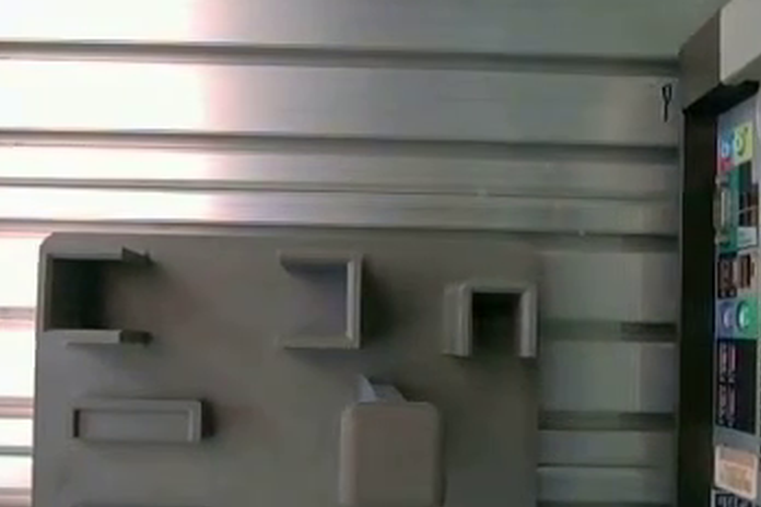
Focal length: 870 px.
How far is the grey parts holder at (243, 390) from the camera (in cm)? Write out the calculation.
Physical span ≈ 21.6 cm
Edges: (35, 469), (534, 480)
Span in pixels = √((534 − 35)² + (480 − 469)²) = 499 px
Distance from the camera = focal length × physical span / span in pixels = 870 × 21.6 / 499 = 37.7 cm
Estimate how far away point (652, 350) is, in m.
0.386
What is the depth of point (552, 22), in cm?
39.0
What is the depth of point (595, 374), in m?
0.385
